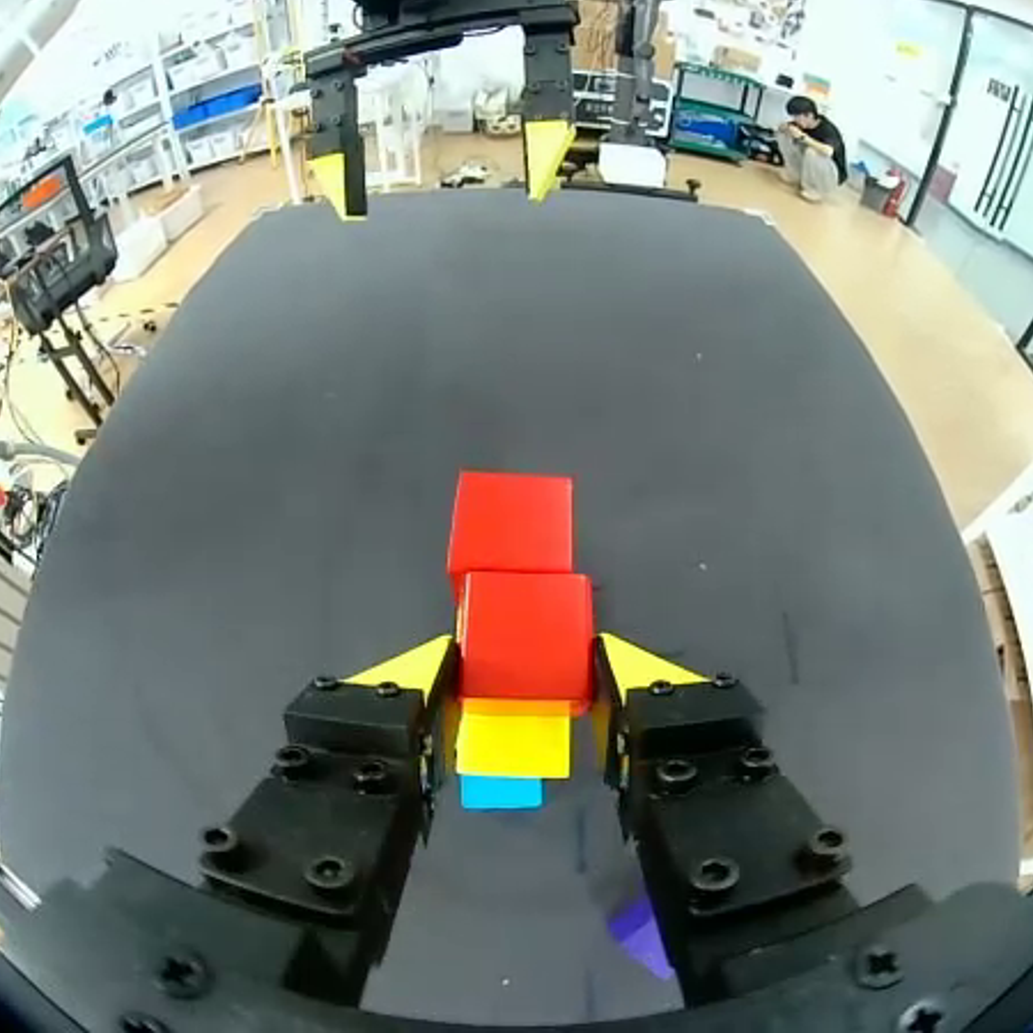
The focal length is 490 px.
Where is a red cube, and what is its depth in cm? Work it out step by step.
Location: (524, 630)
Opposite edges: (459, 636), (590, 640)
Size in the image = √((590 - 459)² + (640 - 636)²) = 131 px
Actual size ≈ 2.8 cm
Distance from the camera = focal length × actual size / size in the image = 490 × 2.8 / 131 = 10.5 cm
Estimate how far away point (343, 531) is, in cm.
24.7
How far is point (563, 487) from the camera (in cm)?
11.9
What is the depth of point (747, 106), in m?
2.95
